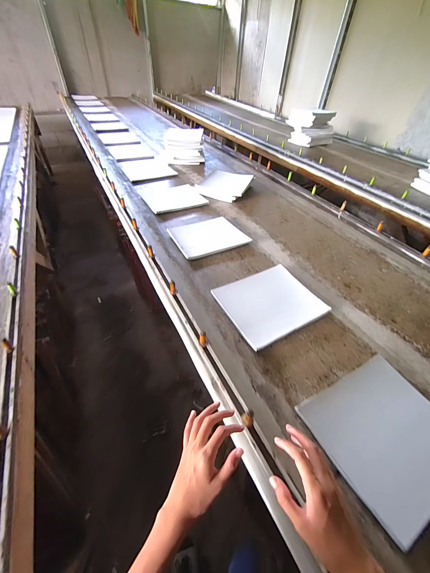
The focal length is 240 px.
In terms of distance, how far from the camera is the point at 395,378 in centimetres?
54.6

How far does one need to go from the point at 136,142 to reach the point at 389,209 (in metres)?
1.79

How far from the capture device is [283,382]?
1.819ft

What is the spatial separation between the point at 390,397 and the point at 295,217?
792 millimetres

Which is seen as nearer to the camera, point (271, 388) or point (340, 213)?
point (271, 388)

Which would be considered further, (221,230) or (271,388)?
(221,230)

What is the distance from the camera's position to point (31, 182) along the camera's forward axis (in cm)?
145.2

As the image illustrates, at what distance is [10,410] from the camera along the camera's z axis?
50.2 centimetres

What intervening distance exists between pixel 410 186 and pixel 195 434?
1.73m

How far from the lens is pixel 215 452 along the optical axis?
34.7 cm

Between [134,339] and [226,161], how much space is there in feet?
4.31

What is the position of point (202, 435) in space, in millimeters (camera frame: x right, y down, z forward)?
(-20, 226, 366)

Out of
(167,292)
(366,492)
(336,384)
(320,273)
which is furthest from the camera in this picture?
(320,273)

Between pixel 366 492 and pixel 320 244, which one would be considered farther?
pixel 320 244

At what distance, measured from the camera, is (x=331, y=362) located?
0.60 metres

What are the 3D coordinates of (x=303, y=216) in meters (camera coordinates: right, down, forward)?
(0.400, -0.314, 1.092)

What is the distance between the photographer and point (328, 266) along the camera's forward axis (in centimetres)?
86.5

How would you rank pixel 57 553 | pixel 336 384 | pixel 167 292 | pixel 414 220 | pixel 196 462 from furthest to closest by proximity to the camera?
1. pixel 414 220
2. pixel 57 553
3. pixel 167 292
4. pixel 336 384
5. pixel 196 462

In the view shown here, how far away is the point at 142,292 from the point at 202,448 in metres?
1.59

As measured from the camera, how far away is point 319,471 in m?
0.32

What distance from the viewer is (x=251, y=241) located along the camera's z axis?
37.03 inches

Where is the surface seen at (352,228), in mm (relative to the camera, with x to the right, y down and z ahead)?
(597, -251, 1050)

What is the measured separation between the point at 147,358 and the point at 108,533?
0.74m
